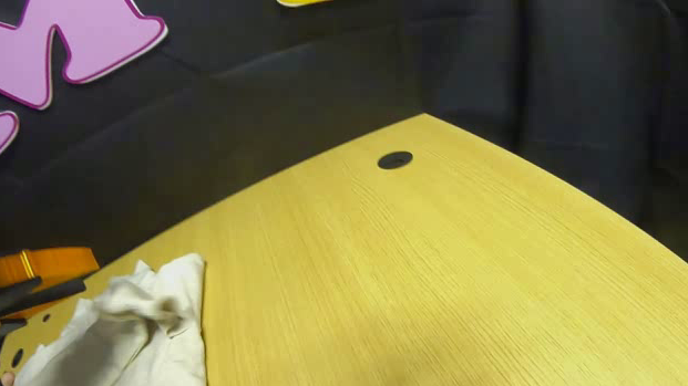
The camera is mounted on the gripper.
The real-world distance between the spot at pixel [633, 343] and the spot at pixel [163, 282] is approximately 523 millimeters.
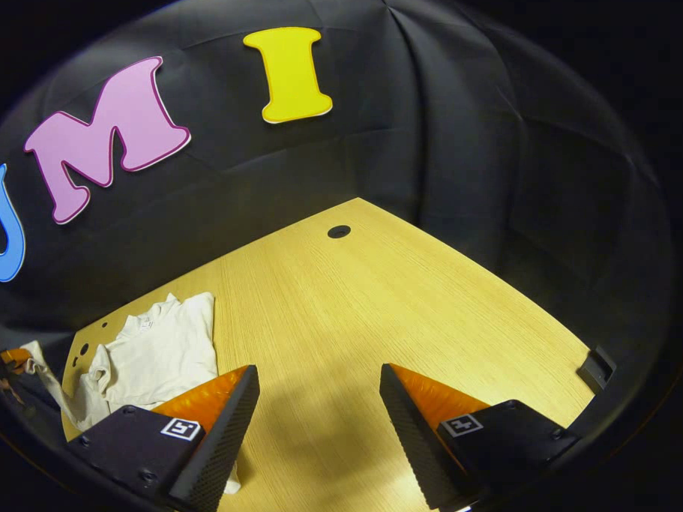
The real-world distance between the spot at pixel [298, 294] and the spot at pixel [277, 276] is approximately 82 millimeters.
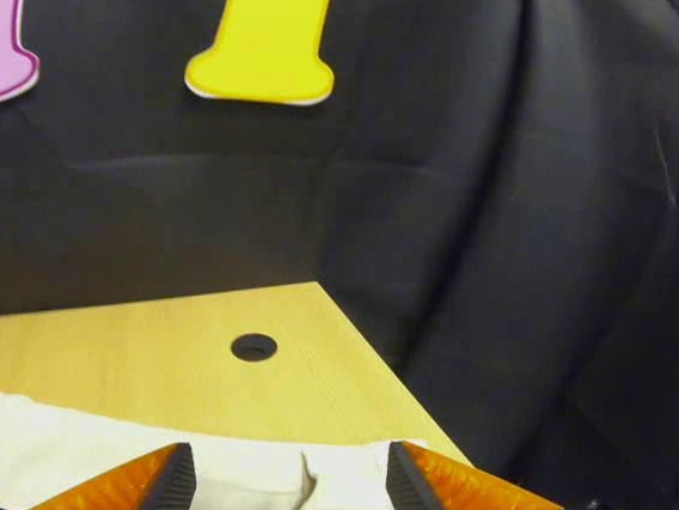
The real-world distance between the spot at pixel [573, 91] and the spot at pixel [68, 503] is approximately 594 millimeters.
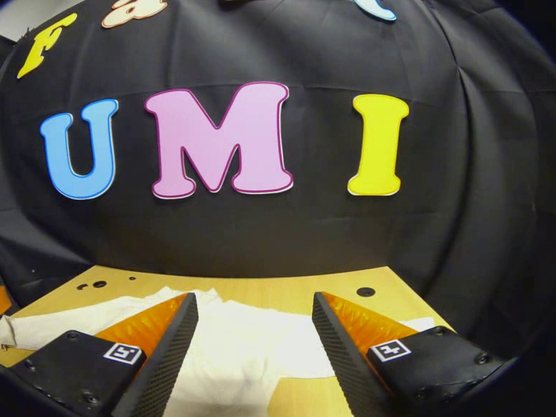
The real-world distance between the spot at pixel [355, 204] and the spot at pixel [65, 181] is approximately 847 millimeters.
